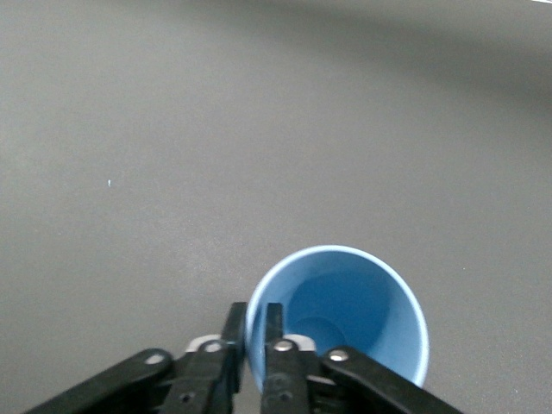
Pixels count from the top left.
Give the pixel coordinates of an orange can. The camera can't see the orange can from here.
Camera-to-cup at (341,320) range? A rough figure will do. Maybe 215 mm.
